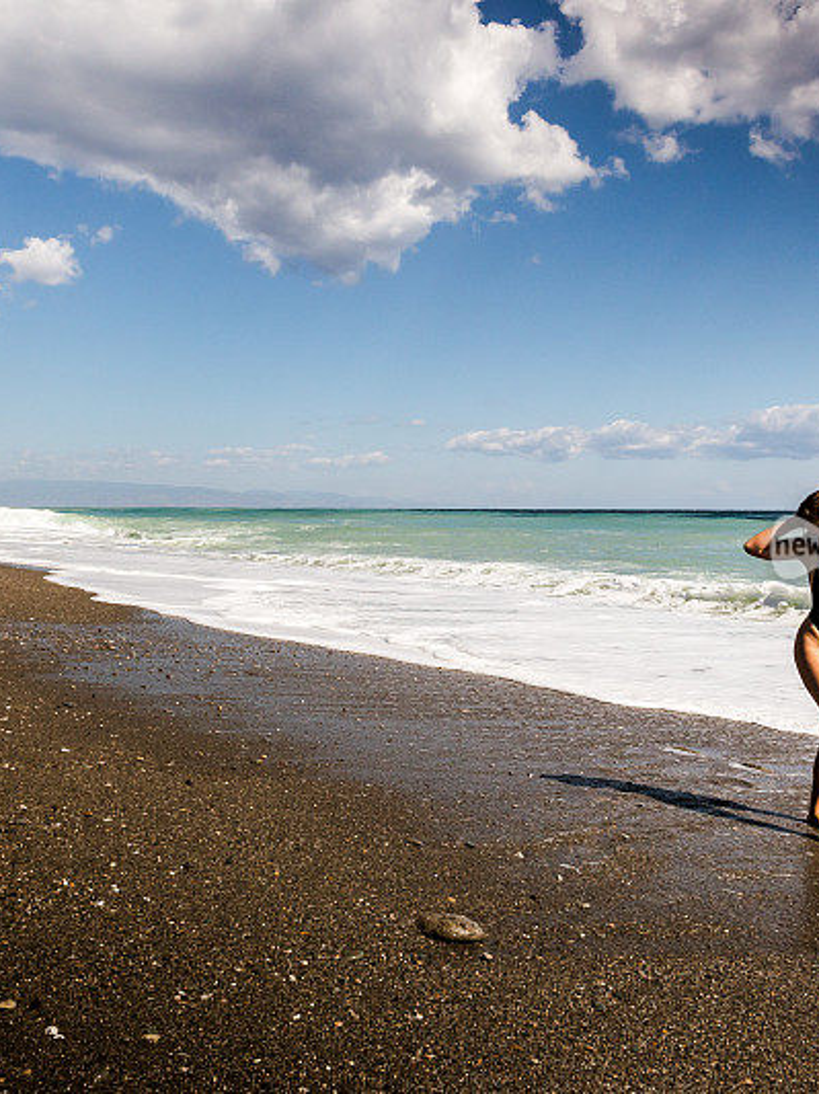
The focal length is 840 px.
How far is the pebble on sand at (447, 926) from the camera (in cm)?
351.2
